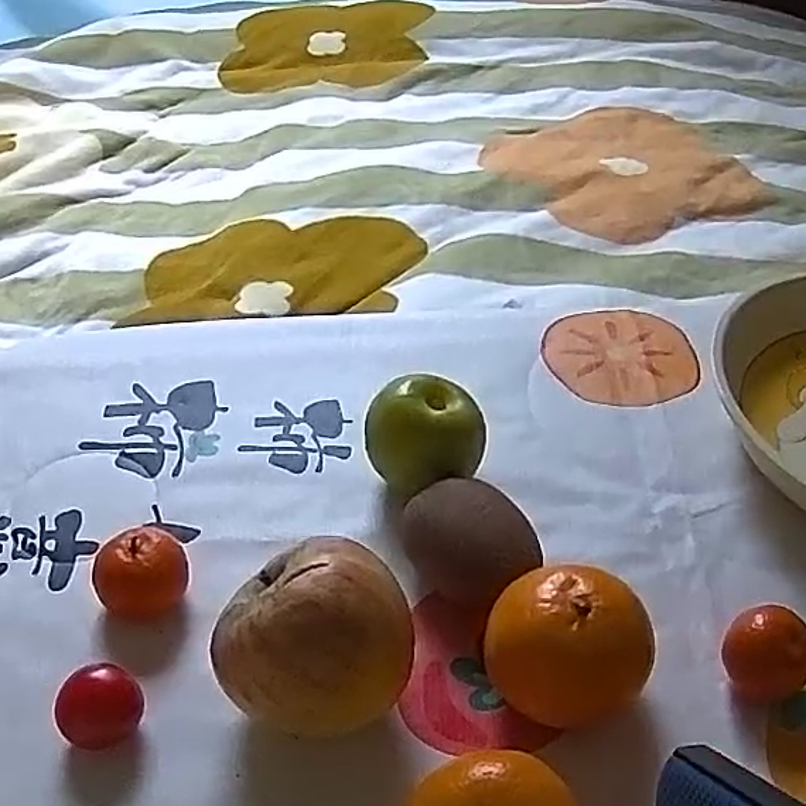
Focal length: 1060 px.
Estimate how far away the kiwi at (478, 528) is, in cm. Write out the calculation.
True span: about 4.8 cm
Edge pixels: (420, 579), (511, 500)
Span in pixels = sqrt((511 - 420)^2 + (579 - 500)^2) = 121 px
Distance from the camera = focal length * true span / span in pixels = 1060 * 4.8 / 121 = 42.0 cm
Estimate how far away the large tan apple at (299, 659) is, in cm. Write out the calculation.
True span: about 6.9 cm
Edge pixels: (241, 709), (395, 578)
Span in pixels = sqrt((395 - 241)^2 + (709 - 578)^2) = 202 px
Distance from the camera = focal length * true span / span in pixels = 1060 * 6.9 / 202 = 36.2 cm
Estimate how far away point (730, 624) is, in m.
0.378
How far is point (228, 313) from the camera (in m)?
0.905
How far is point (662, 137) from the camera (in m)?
1.061
